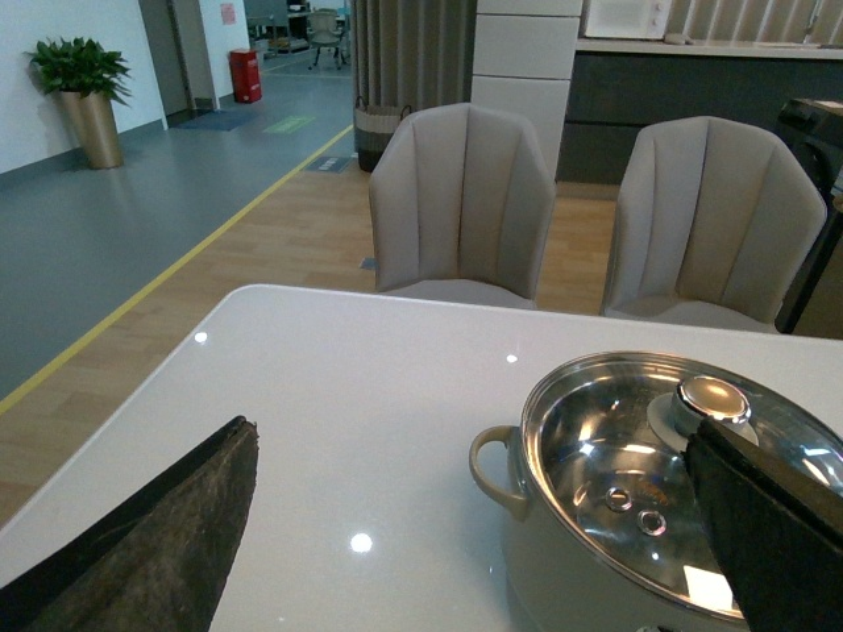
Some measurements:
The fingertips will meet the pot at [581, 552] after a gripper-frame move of 8.8 cm right, 20.6 cm down and 12.6 cm forward.
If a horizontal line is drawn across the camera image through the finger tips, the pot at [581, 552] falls below it.
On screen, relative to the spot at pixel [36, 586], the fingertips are higher.
